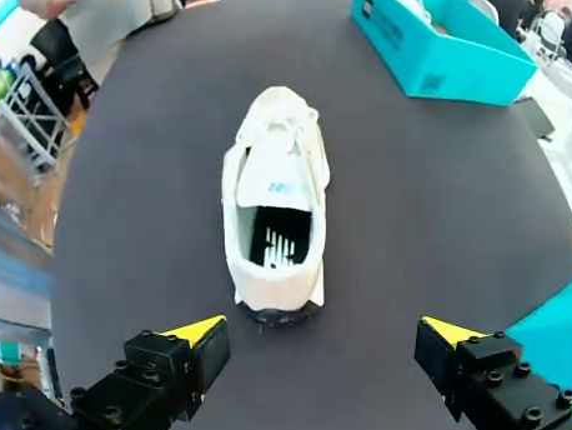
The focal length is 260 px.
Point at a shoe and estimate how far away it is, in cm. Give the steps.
Pixel: (276, 174)
Edge pixels: (222, 205), (325, 205)
Apparent size = 325 - 222 = 103 px
Physical size ≈ 8.8 cm
Distance = focal length × physical size / apparent size = 260 × 8.8 / 103 = 22.2 cm
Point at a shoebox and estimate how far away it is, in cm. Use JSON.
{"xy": [457, 56], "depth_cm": 32.4}
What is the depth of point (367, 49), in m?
0.464
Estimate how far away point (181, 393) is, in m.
0.065
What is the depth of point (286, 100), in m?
0.275
